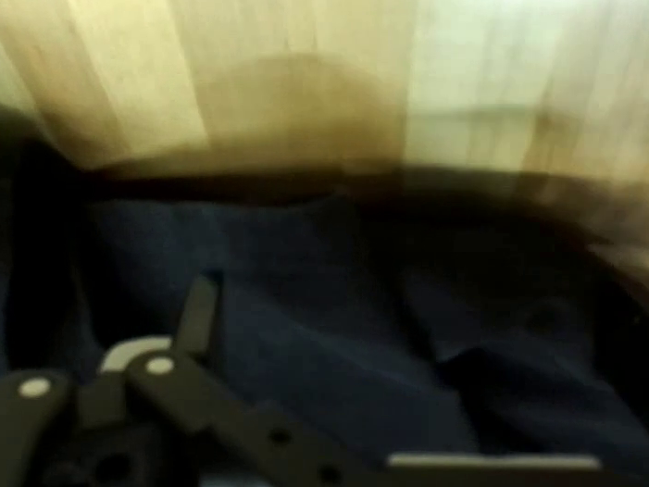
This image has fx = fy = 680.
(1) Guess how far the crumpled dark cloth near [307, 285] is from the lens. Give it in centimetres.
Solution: I'd estimate 16.5 centimetres.
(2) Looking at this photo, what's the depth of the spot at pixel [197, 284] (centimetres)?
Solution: Maybe 14.4 centimetres.
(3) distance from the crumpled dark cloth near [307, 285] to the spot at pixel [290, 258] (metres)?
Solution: Straight line: 0.008 metres.
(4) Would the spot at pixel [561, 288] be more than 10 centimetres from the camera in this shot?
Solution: yes
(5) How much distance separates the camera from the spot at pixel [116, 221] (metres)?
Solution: About 0.184 metres from the camera.
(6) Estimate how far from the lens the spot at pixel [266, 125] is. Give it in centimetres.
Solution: About 17.0 centimetres from the camera.
